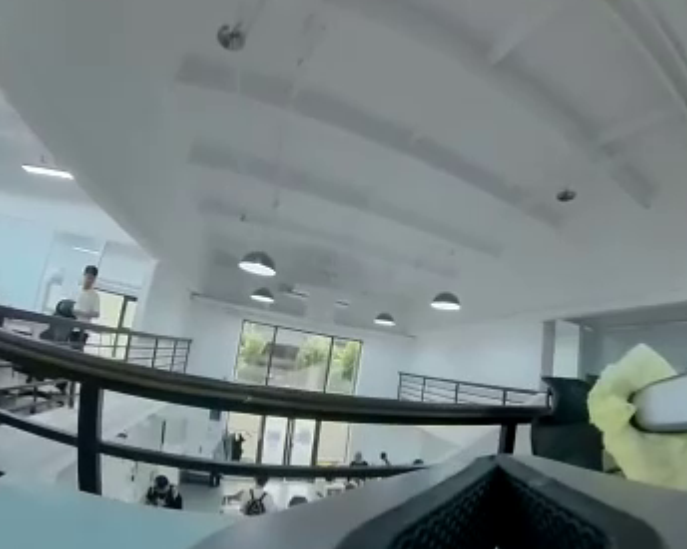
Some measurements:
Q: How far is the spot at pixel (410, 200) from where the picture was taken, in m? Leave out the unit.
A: 4.60
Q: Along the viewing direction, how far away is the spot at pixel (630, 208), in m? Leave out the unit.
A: 2.97
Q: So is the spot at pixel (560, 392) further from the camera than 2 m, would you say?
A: nope
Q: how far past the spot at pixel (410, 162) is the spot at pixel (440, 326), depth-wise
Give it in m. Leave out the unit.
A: 2.59
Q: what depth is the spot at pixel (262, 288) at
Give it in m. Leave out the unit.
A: 7.20
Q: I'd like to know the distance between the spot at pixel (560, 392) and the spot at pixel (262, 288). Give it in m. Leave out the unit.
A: 6.91
